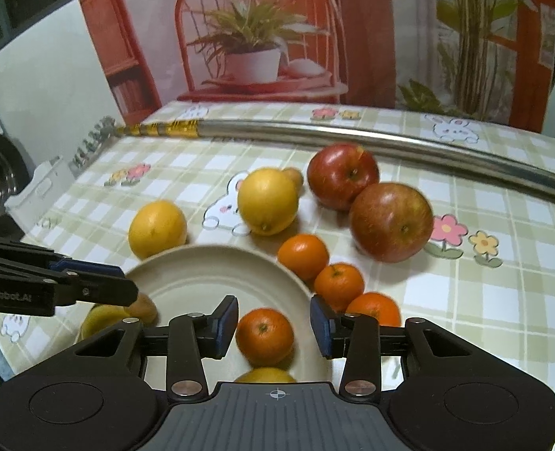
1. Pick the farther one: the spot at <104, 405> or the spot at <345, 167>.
Of the two, the spot at <104, 405> and the spot at <345, 167>, the farther is the spot at <345, 167>.
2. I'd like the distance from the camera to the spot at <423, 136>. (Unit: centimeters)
Seen from the camera, the spot at <423, 136> lies at a depth of 35.5 centimetres.
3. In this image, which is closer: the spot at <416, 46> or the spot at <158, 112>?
Of the two, the spot at <416, 46> and the spot at <158, 112>, the one nearest the camera is the spot at <416, 46>.
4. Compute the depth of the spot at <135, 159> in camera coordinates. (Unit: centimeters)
The range from the camera to the spot at <135, 159> is 43.5 centimetres.
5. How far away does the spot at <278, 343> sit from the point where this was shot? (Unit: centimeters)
The distance between the lens and the spot at <278, 343> is 16.8 centimetres.
